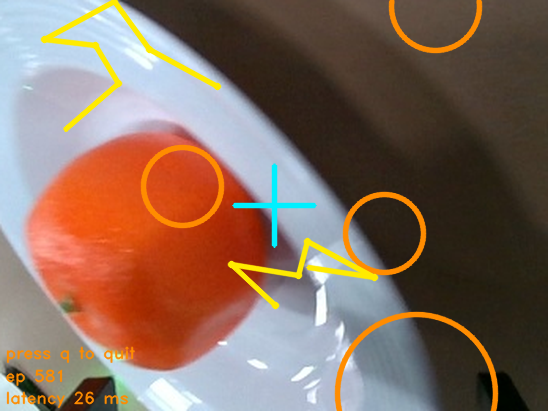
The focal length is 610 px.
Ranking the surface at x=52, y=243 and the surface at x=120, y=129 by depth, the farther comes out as the surface at x=120, y=129.
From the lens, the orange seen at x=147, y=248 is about 16.3 centimeters away.
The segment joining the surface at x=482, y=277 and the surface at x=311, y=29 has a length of 7.8 centimeters.
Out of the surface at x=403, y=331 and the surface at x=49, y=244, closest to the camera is the surface at x=403, y=331.
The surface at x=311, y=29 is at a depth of 14.7 centimeters.
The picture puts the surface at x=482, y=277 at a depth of 15.7 centimeters.
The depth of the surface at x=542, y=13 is 10.7 centimeters.
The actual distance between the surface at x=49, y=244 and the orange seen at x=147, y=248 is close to 3.0 centimeters.
